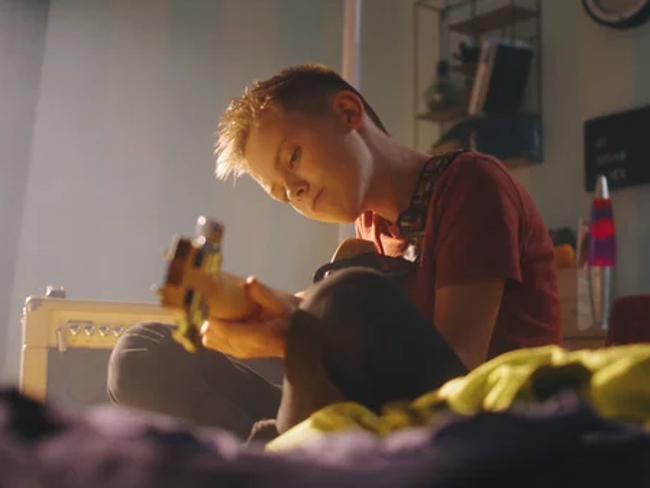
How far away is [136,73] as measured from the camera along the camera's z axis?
80.0 inches

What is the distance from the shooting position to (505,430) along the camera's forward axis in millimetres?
292

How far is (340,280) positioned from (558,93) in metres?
1.76

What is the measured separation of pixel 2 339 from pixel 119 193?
432 mm

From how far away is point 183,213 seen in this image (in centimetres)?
206

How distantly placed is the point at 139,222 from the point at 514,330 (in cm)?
133

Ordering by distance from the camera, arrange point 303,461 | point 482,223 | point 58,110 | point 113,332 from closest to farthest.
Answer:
point 303,461, point 482,223, point 113,332, point 58,110

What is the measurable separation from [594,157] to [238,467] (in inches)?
74.2

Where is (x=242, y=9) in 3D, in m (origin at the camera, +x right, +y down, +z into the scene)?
(-0.22, -0.61, 2.20)

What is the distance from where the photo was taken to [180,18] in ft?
6.91

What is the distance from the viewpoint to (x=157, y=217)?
202cm

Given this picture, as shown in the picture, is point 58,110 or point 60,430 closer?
point 60,430

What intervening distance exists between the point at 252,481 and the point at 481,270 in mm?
527

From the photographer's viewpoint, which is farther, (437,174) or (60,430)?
(437,174)

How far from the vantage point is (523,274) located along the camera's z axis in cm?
85

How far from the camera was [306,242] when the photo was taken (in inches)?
88.1

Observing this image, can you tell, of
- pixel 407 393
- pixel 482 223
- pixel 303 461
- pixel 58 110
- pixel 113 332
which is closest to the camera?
pixel 303 461

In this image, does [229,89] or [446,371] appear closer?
[446,371]

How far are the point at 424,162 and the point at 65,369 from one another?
2.04ft

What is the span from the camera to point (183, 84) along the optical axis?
82.5 inches

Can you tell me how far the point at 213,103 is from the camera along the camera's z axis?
213 cm

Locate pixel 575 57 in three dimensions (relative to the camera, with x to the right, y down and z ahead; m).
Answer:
(0.63, -0.47, 2.10)

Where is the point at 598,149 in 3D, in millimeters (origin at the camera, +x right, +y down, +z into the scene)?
(660, -227, 1998)
